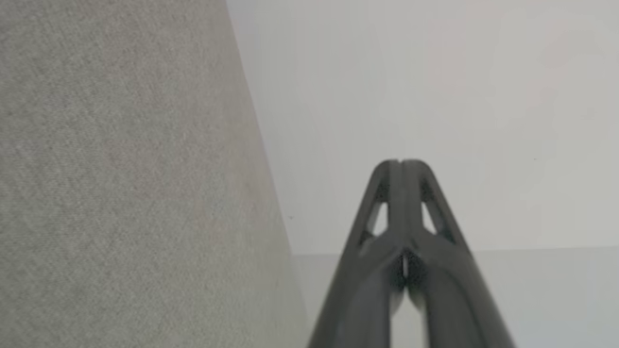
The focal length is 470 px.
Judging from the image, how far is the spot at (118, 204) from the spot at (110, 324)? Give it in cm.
5.5 centimetres
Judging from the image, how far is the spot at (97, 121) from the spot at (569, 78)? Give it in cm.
50.7 centimetres
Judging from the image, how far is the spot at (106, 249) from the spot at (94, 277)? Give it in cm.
1.3 centimetres
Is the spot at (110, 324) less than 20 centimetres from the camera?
nope
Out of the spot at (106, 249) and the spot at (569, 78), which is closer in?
the spot at (106, 249)
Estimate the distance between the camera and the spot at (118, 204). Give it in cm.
24.4 centimetres
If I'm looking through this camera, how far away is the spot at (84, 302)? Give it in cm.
22.5 centimetres
